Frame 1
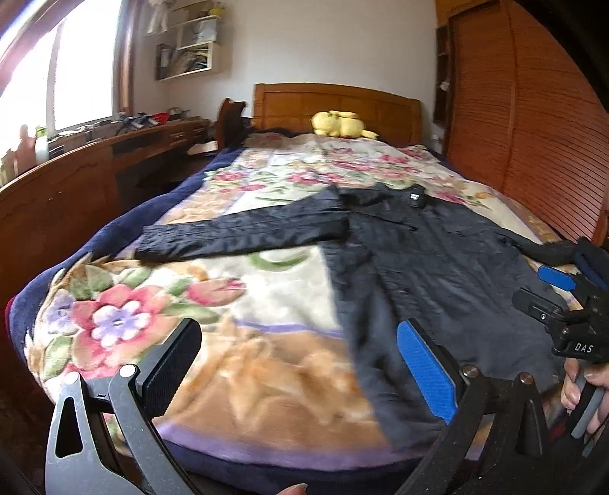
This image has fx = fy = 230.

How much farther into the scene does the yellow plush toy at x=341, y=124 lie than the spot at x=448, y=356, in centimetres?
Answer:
140.3
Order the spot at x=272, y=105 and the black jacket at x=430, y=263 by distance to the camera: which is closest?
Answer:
black jacket at x=430, y=263
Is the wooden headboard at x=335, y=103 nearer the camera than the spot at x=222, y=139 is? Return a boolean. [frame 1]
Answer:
False
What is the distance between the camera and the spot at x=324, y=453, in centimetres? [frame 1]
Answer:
12.7
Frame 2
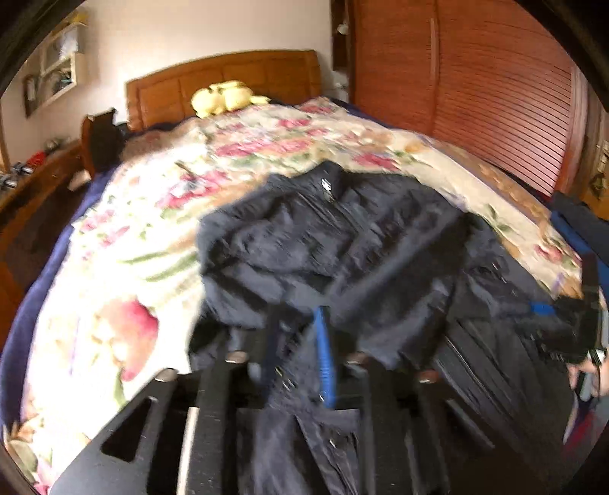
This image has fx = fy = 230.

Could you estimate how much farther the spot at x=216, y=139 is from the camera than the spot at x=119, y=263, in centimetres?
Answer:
57.9
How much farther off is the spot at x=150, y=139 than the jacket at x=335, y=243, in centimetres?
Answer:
70.9
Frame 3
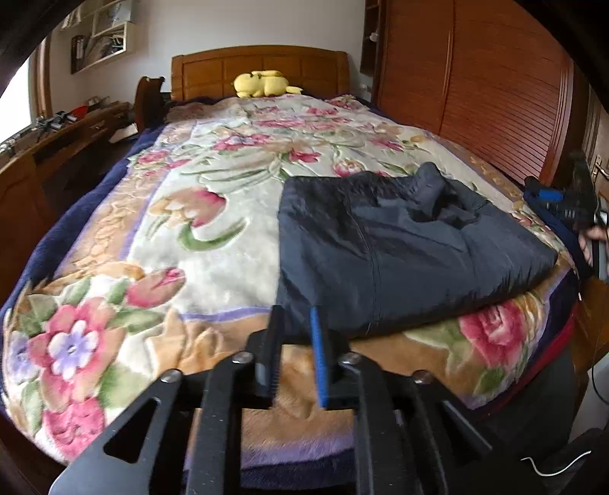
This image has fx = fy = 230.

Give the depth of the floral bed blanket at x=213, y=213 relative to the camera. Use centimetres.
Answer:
38.1
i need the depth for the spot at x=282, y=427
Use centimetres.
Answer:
13.7
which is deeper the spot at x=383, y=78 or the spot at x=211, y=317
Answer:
spot at x=383, y=78
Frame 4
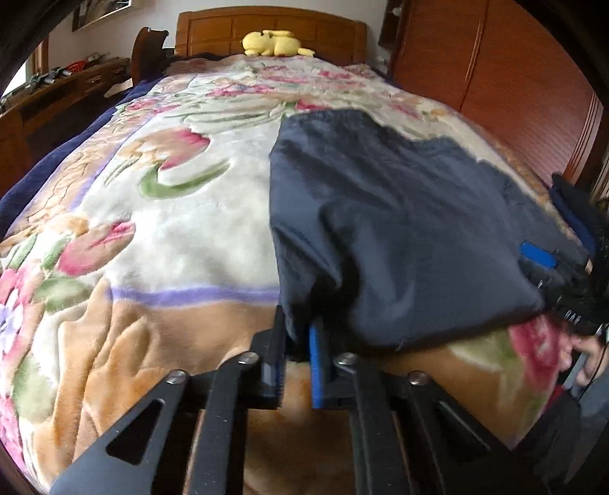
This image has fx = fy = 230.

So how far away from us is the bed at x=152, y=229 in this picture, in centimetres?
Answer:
17.5
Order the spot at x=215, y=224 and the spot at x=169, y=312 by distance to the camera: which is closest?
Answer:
spot at x=169, y=312
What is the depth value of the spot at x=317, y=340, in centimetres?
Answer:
8.9
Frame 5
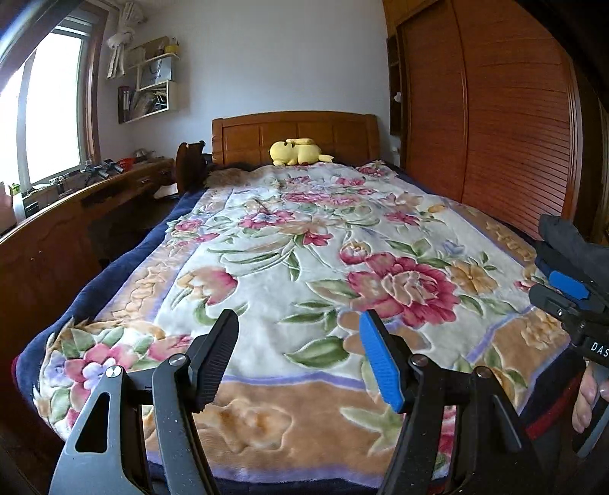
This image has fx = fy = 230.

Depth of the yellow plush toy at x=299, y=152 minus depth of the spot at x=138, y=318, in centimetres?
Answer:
120.5
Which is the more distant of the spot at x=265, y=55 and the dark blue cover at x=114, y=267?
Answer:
spot at x=265, y=55
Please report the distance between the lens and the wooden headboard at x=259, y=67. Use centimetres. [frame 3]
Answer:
137.2
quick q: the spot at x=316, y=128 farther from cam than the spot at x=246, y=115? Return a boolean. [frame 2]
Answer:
False
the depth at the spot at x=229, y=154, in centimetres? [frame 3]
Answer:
60.6
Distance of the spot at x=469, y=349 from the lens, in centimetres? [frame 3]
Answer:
19.3
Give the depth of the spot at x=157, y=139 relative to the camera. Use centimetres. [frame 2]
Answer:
103.2
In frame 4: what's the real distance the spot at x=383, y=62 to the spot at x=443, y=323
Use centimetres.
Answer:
224.4
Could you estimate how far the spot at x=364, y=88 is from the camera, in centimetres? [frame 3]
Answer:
172.0
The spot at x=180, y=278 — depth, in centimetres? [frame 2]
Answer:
31.9
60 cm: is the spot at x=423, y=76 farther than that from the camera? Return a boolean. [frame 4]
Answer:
True
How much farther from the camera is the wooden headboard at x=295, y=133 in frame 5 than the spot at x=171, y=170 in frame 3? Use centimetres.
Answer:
124.2
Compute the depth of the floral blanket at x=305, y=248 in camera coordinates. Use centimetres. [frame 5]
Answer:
66.2
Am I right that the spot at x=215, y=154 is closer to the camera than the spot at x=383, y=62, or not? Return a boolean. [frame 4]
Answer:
True
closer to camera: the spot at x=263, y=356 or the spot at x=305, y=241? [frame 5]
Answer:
spot at x=263, y=356
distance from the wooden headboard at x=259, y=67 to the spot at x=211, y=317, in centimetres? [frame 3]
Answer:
191.6
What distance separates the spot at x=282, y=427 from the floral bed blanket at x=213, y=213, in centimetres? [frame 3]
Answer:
34.0
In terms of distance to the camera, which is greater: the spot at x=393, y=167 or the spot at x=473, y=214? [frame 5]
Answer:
spot at x=393, y=167
